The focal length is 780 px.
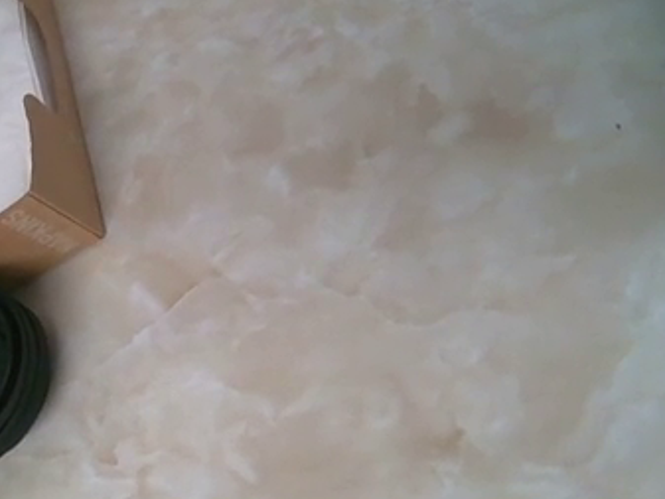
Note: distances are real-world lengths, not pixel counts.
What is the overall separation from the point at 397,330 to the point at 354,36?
146 millimetres

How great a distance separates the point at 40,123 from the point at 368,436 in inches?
8.45

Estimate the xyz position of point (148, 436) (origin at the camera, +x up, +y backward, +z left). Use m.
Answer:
(-0.084, -0.341, 0.083)

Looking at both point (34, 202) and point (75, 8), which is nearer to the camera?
point (34, 202)

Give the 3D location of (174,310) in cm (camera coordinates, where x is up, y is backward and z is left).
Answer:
(-2.9, -35.9, 7.4)

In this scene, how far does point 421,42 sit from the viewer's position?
1.187ft

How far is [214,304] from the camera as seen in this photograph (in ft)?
1.157

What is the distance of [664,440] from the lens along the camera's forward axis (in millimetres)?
276

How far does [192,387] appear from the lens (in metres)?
0.342

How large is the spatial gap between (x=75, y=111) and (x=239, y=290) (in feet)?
0.506

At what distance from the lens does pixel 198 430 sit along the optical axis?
334mm

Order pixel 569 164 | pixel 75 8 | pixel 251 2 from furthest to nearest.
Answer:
pixel 75 8
pixel 251 2
pixel 569 164

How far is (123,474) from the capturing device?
33.9cm

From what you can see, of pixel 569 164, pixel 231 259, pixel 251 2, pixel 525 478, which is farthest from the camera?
pixel 251 2

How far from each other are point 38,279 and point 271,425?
0.519 ft

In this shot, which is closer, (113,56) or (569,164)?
(569,164)

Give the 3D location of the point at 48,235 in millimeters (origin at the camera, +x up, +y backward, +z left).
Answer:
(7, -366, 139)

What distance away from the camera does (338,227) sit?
0.345m

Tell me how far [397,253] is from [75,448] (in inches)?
6.87

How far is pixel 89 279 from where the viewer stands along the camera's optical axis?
383 millimetres

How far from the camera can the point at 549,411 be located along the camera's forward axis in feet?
0.954

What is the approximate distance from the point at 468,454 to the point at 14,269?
23.7cm

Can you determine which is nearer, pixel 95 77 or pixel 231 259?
pixel 231 259
